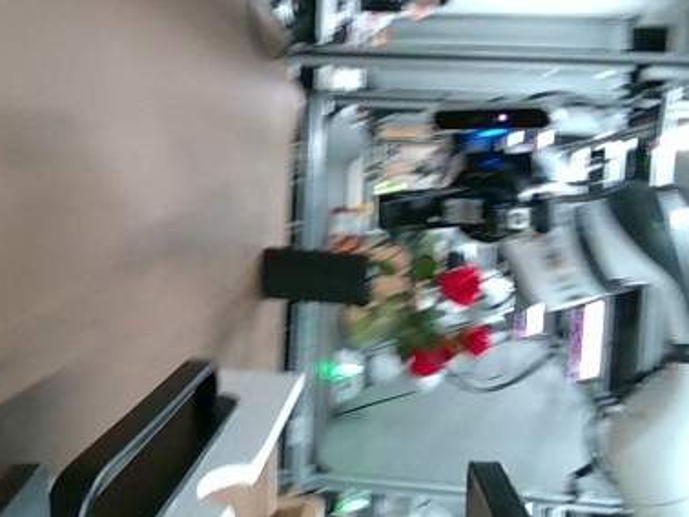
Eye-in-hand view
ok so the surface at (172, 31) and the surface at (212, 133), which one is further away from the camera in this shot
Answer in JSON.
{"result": "surface at (212, 133)"}
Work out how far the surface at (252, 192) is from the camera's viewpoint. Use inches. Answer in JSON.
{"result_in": 48}
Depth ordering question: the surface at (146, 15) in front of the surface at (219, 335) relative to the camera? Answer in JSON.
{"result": true}
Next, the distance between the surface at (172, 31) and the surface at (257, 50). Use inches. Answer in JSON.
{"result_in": 17}
